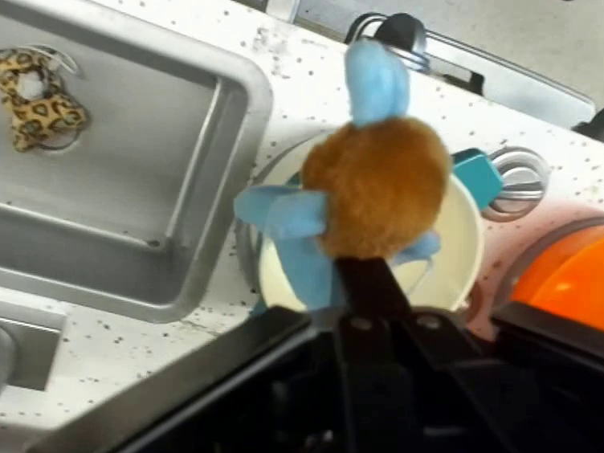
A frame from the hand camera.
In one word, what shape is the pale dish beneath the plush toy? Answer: Round
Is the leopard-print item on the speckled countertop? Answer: No, the leopard-print item is in the sink.
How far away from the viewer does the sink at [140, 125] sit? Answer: approximately 396 millimeters
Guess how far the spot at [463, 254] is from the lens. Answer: approximately 348 millimeters
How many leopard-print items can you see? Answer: I can see one leopard-print item.
